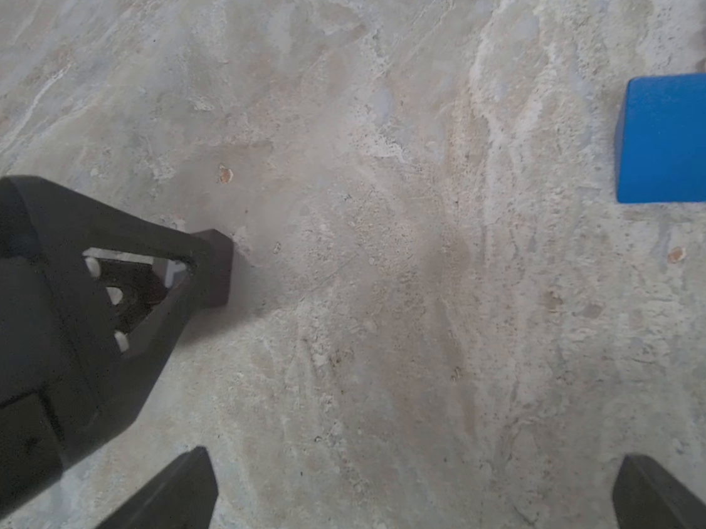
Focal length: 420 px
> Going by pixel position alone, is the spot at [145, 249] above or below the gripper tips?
Above.
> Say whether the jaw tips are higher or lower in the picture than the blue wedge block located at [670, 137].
Lower.
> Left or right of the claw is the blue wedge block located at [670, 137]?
Right.
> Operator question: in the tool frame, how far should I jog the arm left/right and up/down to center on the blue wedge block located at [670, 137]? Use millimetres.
88 mm to the right, 50 mm up.
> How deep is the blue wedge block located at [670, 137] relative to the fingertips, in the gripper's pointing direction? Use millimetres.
About 82 mm.
